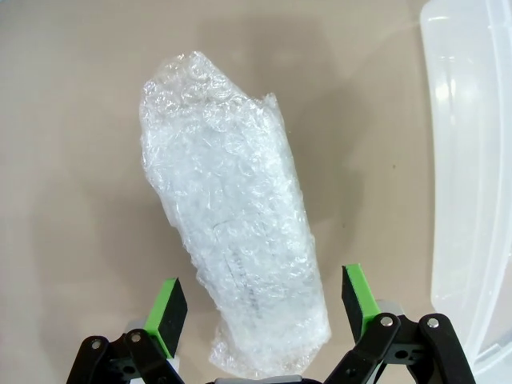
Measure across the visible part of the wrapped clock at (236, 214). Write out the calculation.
Physical span ≈ 5.3 cm
Endpoints: (178, 230), (303, 198)
Span in the image = √((303 − 178)² + (230 − 198)²) = 129 px
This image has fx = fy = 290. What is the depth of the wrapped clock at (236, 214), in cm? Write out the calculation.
Depth = focal length × physical span ÷ span in the image = 290 × 5.3 ÷ 129 = 11.9 cm
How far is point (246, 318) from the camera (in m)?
0.14
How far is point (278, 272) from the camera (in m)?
0.13
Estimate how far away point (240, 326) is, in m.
0.14
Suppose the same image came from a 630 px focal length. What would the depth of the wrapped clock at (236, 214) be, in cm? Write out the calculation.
Depth = focal length × physical span ÷ span in the image = 630 × 5.3 ÷ 129 = 25.9 cm
